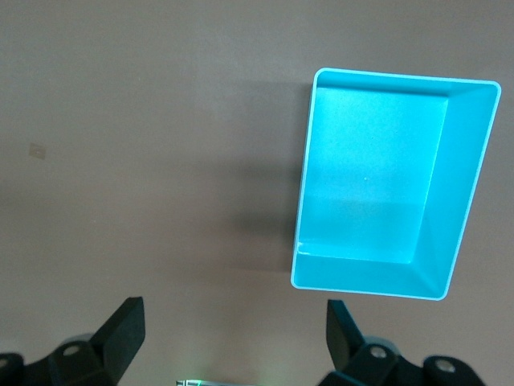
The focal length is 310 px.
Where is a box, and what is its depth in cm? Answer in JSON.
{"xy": [377, 194], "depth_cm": 53.3}
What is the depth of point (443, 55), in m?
0.477
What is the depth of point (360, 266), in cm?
54.3
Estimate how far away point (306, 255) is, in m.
0.564
